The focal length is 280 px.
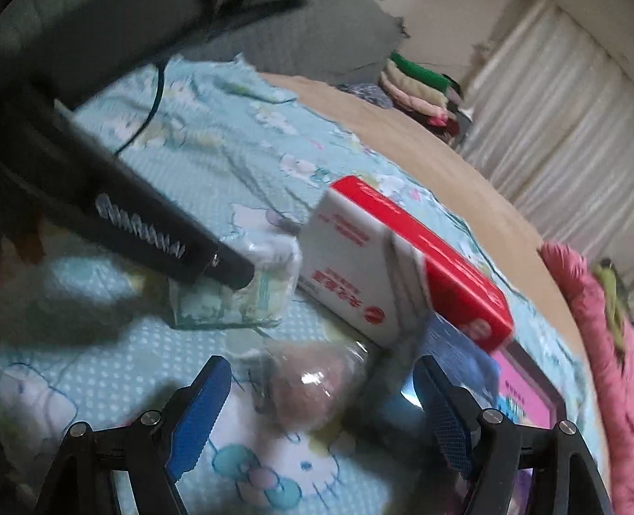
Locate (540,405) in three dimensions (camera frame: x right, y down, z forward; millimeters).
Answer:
(304, 191, 252)

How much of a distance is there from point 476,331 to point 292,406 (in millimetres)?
136

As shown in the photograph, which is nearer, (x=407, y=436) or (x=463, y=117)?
(x=407, y=436)

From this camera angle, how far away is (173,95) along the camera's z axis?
13.75 inches

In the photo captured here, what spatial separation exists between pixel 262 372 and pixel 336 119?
0.612 m

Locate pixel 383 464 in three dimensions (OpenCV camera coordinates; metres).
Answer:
(0.045, 0.138, 0.149)

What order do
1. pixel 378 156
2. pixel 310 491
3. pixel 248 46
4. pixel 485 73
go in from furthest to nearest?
pixel 485 73, pixel 248 46, pixel 378 156, pixel 310 491

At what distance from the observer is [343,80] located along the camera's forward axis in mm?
1198

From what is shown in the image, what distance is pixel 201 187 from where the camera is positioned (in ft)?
0.818

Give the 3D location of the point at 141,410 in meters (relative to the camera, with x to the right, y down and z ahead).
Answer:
(-0.090, 0.075, 0.107)

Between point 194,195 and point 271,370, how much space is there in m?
0.172

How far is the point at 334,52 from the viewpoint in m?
0.990

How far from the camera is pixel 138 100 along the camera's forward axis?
0.948 ft

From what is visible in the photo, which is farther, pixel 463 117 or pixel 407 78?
pixel 463 117

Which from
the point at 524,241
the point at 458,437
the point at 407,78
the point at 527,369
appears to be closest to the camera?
the point at 458,437

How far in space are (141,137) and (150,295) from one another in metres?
0.226

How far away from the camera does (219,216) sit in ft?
0.757

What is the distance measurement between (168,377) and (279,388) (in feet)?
0.203

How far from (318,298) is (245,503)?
0.154 metres

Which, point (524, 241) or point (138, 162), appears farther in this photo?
point (524, 241)

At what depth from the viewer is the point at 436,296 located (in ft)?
0.581

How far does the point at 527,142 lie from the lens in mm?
1953

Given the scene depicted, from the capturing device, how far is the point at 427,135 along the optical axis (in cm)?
131.9
